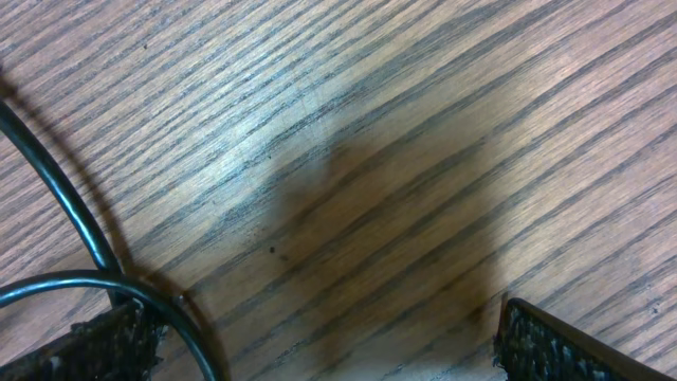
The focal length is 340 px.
Q1. Quick one: depth of the spot at (250, 365) (inches)? Just the number.
A1. 3.8

Q2. Check: the spot at (201, 337) nearer than 8 in to camera? Answer yes or no.
A2. yes

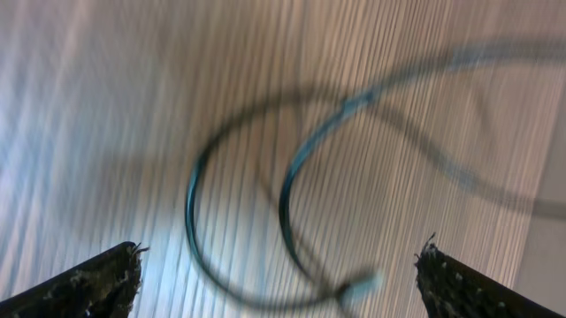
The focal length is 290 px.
Q3. Quick one: depth of the spot at (382, 94) (inches)? Just the number.
A3. 7.9

Q4. Check: the spot at (39, 145) nearer than 3 in to camera? Answer yes or no.
A4. no

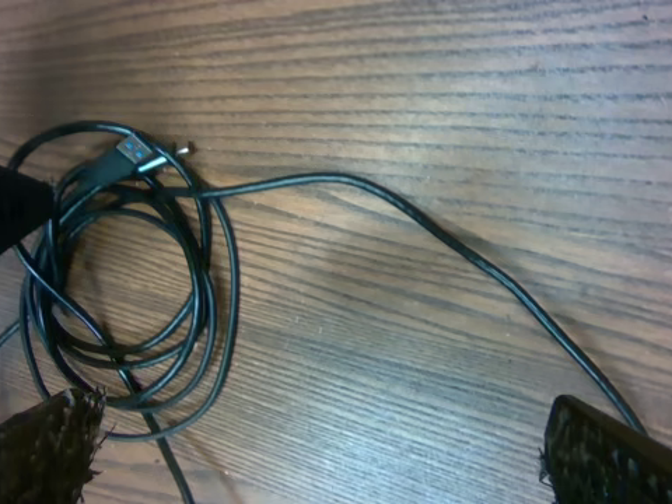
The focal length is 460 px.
Q5. Quick one: depth of the spot at (181, 350) (inches)? Just the number.
A5. 9.2

Q6. Check: the spot at (524, 402) nearer than 18 in to camera? Answer yes or no.
A6. yes

